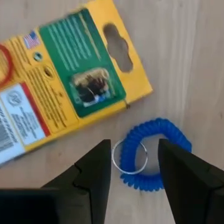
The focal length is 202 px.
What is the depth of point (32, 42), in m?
0.125
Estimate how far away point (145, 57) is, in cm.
13.8
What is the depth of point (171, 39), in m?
0.138
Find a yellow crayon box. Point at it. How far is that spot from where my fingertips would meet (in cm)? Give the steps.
Where the fingertips would meet: pixel (134, 147), depth ~ 10.9 cm
Yellow crayon box: pixel (49, 80), depth ~ 12.6 cm
Forward = object depth - fingertip depth = 12.6 - 10.9 = 1.7 cm
Right of the fingertips ~ -5.2 cm
Down from the fingertips ~ -3.9 cm
Straight-line distance = sqrt(forward**2 + right**2 + down**2) = sqrt(1.7**2 + (-5.2)**2 + (-3.9)**2) = 6.7 cm
